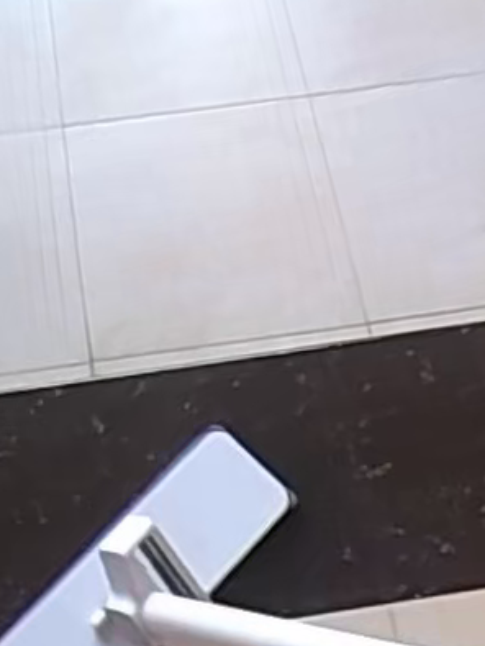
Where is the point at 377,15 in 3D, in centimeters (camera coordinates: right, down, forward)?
(17.0, -38.5, 127.8)

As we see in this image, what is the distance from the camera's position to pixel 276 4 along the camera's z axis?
1272 mm

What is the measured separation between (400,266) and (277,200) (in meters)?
0.152

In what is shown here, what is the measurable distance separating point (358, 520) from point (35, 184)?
1.666ft

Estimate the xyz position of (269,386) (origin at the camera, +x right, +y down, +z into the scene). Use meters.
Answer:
(0.026, 0.061, 1.046)

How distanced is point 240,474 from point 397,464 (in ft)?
0.503

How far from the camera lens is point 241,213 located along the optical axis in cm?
114.6

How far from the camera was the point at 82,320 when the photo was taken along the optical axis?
1106 millimetres

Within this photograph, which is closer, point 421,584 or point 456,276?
point 421,584

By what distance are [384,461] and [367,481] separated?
0.026 m

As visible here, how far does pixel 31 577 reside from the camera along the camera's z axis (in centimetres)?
97.1

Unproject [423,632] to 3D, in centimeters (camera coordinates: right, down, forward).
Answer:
(15.7, 26.8, 97.2)

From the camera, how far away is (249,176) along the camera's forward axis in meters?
1.164

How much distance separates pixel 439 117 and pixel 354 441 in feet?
1.387

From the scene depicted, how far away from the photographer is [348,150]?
119.8 centimetres

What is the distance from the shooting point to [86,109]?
1.196 meters

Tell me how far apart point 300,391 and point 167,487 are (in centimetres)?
16.8

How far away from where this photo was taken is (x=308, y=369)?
1.057 meters

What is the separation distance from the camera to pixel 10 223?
1144mm
